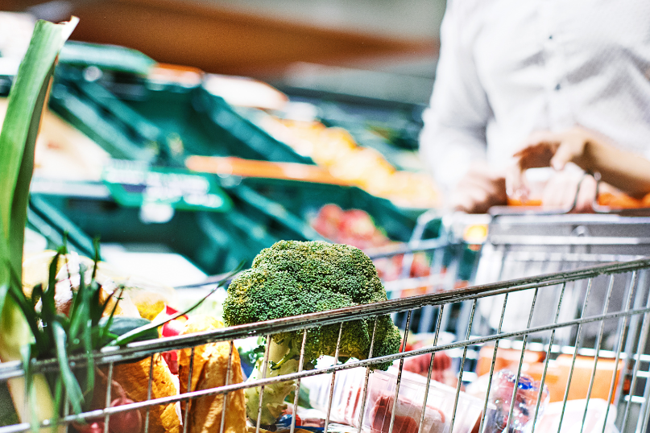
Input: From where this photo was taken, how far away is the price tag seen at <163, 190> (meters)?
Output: 1.865 meters, roughly.
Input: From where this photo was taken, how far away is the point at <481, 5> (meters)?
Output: 1.612 meters, roughly.
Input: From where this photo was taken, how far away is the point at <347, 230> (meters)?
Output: 2.103 meters, roughly.
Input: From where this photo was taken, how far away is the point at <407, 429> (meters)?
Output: 1.024 meters, roughly.
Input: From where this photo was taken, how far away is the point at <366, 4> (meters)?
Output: 1.993 meters, roughly.
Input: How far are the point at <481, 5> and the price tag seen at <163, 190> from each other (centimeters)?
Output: Close to 68.5 centimeters.
